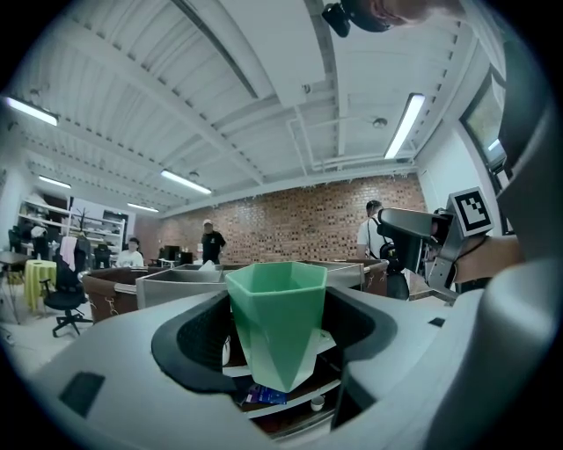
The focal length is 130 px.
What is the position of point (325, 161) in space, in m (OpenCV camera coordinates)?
(0.841, -1.160, 2.272)

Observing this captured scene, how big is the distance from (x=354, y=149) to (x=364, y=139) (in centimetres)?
32.1

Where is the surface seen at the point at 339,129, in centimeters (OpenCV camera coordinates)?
(87.0, -138.2, 161.9)

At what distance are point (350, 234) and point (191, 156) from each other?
11.622ft

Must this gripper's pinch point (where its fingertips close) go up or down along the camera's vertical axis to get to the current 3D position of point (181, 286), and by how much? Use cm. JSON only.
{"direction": "down", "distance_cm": 10.6}

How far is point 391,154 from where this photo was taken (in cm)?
170.2

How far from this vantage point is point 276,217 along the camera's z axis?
3.027 m

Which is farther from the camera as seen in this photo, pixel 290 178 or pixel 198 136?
pixel 290 178

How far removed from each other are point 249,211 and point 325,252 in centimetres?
206.8

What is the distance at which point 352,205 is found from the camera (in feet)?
8.198

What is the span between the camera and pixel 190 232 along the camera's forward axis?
13.231 feet

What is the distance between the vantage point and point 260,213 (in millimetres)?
3191

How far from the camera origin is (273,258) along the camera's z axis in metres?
2.882

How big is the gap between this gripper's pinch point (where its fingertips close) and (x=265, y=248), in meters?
2.950

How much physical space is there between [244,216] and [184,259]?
2.510 m

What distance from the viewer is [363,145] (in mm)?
2075

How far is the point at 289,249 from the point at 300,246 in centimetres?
23.6

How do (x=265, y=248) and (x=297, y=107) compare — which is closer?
(x=297, y=107)

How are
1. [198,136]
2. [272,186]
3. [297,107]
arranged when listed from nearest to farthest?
[297,107], [198,136], [272,186]

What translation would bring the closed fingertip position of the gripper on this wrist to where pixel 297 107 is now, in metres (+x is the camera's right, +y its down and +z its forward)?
(0.179, -1.324, 1.067)

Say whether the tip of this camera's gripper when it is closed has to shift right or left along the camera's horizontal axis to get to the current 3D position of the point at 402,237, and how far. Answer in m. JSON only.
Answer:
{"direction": "right", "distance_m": 0.144}

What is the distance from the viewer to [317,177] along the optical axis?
2.756m

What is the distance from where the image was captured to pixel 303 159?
257.1cm

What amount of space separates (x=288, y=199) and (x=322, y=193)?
778 mm

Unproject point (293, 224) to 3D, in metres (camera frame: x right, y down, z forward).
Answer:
(0.274, 0.024, 2.860)

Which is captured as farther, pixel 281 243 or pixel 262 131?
pixel 281 243

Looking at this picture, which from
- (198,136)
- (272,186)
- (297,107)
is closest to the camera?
(297,107)
